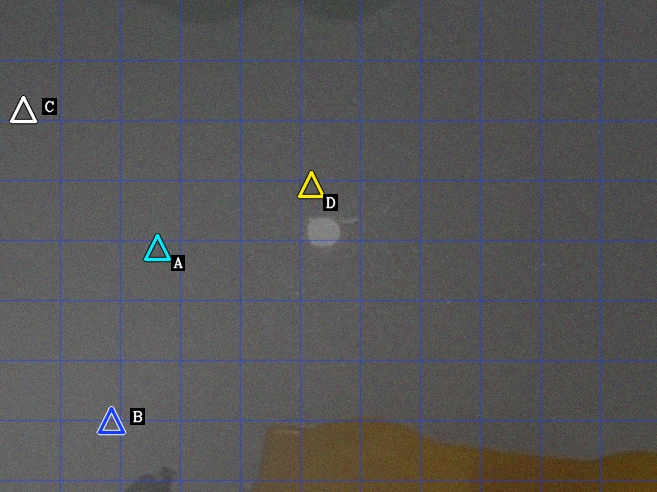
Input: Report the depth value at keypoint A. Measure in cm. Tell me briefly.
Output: The distance between the lens and keypoint A is 18.0 cm.
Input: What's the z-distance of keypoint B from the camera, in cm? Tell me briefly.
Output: Keypoint B is at a depth of 16.3 cm.
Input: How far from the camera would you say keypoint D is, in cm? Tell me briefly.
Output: Measured from the camera, keypoint D is 18.3 cm away.
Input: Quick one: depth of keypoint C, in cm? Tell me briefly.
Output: The depth of keypoint C is 19.8 cm.
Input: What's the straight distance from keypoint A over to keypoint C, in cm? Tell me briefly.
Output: The estimated distance from keypoint C to keypoint A is 5.0 cm.
